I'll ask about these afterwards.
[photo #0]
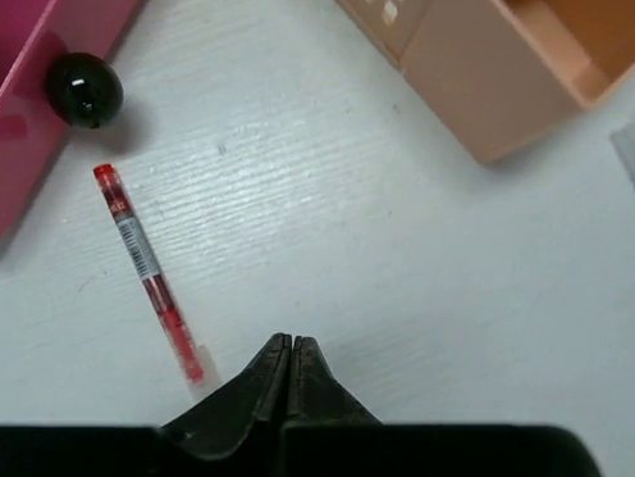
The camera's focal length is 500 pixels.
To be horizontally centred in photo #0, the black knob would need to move right.
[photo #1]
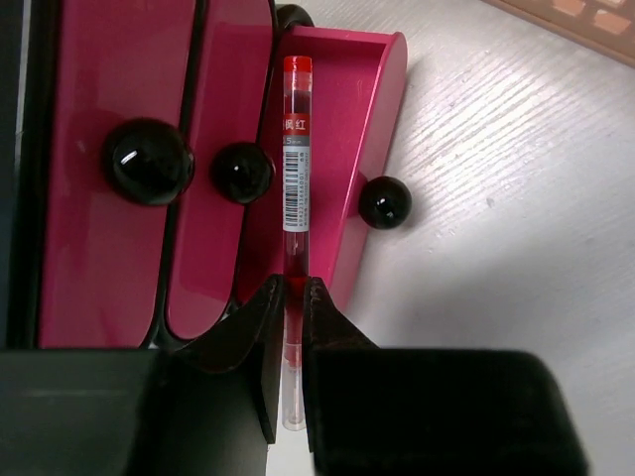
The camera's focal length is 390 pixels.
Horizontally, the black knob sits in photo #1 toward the left.
